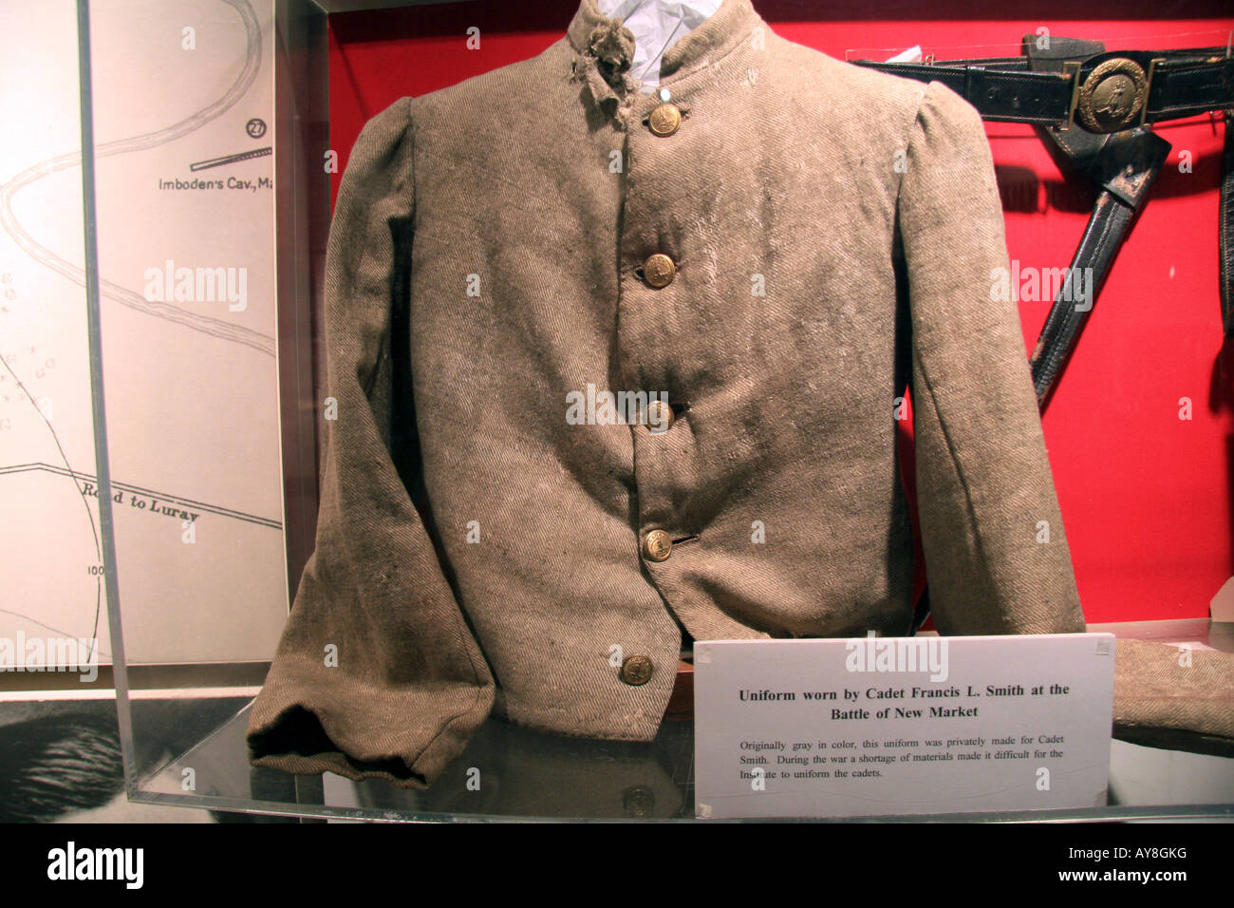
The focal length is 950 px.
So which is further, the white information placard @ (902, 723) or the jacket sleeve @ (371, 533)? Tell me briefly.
Probably the jacket sleeve.
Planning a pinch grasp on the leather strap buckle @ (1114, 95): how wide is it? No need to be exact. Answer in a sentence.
It measures about 8cm.
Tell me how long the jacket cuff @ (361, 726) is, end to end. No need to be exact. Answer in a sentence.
It's about 16cm long.
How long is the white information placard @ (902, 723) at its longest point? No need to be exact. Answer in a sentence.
It measures roughly 25cm.
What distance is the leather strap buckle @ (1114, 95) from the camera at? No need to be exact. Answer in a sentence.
I'd say 72cm.
